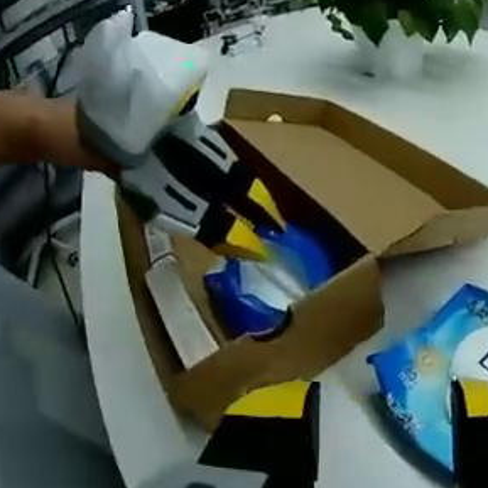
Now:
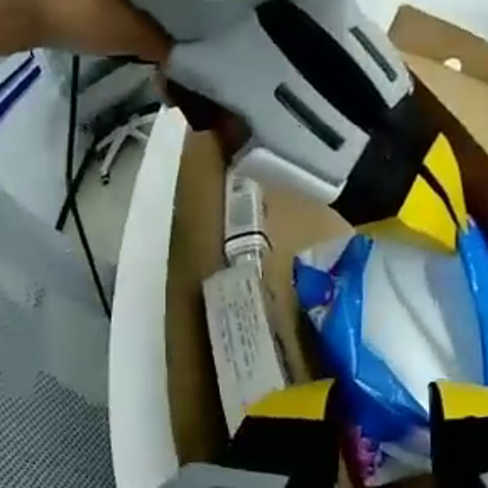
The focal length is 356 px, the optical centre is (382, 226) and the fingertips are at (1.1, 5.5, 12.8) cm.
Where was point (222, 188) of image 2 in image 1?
[142, 235]
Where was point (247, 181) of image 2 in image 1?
[156, 230]
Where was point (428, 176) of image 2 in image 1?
[245, 210]
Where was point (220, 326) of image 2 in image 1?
[159, 293]
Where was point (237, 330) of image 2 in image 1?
[170, 298]
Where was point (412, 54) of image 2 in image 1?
[243, 121]
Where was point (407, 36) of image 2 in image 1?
[238, 110]
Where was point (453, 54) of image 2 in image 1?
[273, 112]
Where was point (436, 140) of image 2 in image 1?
[253, 183]
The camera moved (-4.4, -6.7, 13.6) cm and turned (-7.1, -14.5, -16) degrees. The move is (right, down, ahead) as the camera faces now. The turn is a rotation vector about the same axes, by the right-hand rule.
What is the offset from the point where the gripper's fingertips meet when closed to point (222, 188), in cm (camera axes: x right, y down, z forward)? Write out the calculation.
Same point in image 1: (142, 235)
Lens distortion: too large to triangulate
Estimated depth ≈ 24.4 cm
Right of the camera ≈ -11.9 cm
Down from the camera ≈ -2.9 cm
Offset = (right, down, depth) − fingertips = (-11.9, -2.9, 24.4) − (1.1, 5.5, 12.8) = (-13.0, -8.4, 11.6) cm
Between the fingers? no
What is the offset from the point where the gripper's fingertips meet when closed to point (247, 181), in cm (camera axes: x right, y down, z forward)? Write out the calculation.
Same point in image 1: (156, 230)
Lens distortion: too large to triangulate
Estimated depth ≈ 24.5 cm
Right of the camera ≈ -9.9 cm
Down from the camera ≈ -3.3 cm
Offset = (right, down, depth) − fingertips = (-9.9, -3.3, 24.5) − (1.1, 5.5, 12.8) = (-11.0, -8.8, 11.7) cm
Between the fingers? no
